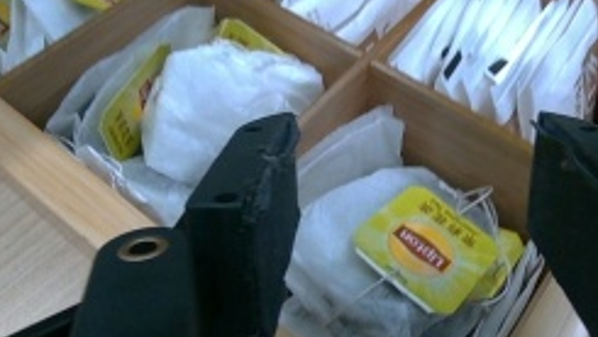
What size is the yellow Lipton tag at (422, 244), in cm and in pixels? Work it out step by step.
Real span ≈ 2.8 cm
Edges: (379, 210), (474, 286)
Span in the image = √((474 − 379)² + (286 − 210)²) = 122 px
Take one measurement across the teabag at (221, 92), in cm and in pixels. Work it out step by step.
Real span ≈ 4.6 cm
Edges: (142, 145), (281, 54)
Span in the image = √((281 − 142)² + (145 − 54)²) = 166 px
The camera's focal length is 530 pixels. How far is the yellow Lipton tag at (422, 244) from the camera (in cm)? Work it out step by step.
Distance = focal length × real span / span in the image = 530 × 2.8 / 122 = 12.2 cm
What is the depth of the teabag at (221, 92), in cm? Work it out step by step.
Distance = focal length × real span / span in the image = 530 × 4.6 / 166 = 14.7 cm
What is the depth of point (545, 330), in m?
0.104
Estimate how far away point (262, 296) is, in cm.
7.2
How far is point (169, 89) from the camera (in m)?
0.144
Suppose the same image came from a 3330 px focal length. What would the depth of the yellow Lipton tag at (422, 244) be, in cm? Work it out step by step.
Distance = focal length × real span / span in the image = 3330 × 2.8 / 122 = 76.4 cm
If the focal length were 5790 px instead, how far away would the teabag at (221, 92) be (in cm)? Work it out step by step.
Distance = focal length × real span / span in the image = 5790 × 4.6 / 166 = 160.4 cm
